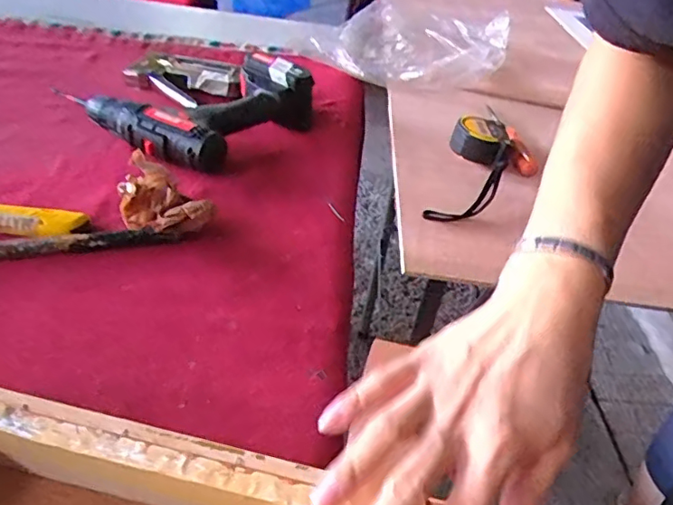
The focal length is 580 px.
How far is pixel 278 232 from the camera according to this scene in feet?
1.85

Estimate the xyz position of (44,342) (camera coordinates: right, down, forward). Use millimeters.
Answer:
(-217, 67, 428)

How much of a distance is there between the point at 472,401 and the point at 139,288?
299 millimetres

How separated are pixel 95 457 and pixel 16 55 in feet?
2.43

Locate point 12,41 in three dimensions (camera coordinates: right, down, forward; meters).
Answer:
(-0.486, -0.317, 0.864)

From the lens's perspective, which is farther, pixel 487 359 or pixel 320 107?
pixel 320 107

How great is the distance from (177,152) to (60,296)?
0.21 metres

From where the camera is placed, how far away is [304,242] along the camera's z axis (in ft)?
1.83

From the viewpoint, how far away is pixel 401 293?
1.59 meters

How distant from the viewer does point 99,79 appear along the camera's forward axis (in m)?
0.81

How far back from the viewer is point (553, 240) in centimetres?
32.6

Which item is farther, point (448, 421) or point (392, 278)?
point (392, 278)

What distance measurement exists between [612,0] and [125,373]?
15.73 inches

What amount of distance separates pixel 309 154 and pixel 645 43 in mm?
423

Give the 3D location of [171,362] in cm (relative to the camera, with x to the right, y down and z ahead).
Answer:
(-12.2, 8.1, 42.6)

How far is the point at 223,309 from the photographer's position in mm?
471

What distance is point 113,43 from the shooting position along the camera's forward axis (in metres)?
0.88

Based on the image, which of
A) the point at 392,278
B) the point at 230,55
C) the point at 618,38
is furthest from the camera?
the point at 392,278

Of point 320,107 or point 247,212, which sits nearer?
point 247,212

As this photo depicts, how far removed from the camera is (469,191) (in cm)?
62.8

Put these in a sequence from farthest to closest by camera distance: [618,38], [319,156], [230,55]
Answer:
1. [230,55]
2. [319,156]
3. [618,38]

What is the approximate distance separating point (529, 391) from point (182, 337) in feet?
0.87

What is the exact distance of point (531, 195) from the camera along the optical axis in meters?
0.63
